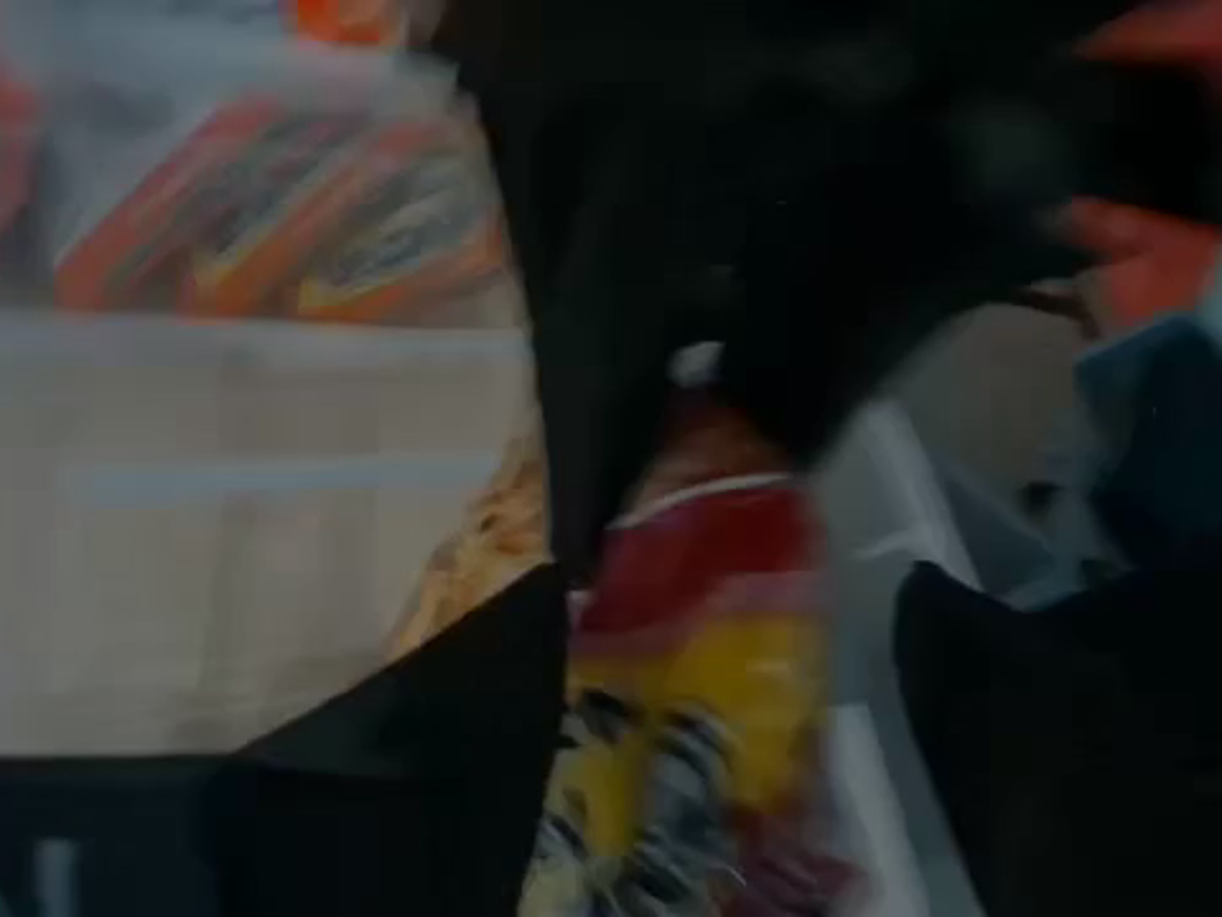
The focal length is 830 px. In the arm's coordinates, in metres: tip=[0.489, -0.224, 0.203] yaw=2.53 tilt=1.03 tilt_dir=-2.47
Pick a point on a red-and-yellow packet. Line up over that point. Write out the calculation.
Red-and-yellow packet: at (703, 676)
Where the gripper would land: (743, 612)
Offset right in the picture ≈ -0.003 m
Offset up in the picture ≈ -0.007 m
Picture right, in the arm's axes = (cos(yaw), sin(yaw)) = (cos(2.53), sin(2.53)) = (-0.819, 0.574)
Picture up, in the arm's axes = (-sin(yaw), cos(yaw)) = (-0.574, -0.819)
Move = offset right * picture right + offset up * picture up = -0.003 * (-0.819, 0.574) + (-0.007) * (-0.574, -0.819) = (0.006, 0.004) m
Target = tip + move = (0.489, -0.224) + (0.006, 0.004) = (0.495, -0.220) m
Distance to move = sqrt(0.006^2 + 0.004^2) = 0.007 m
Lined up before the move (within 0.02 m)? 0.007 < 0.02, so yes
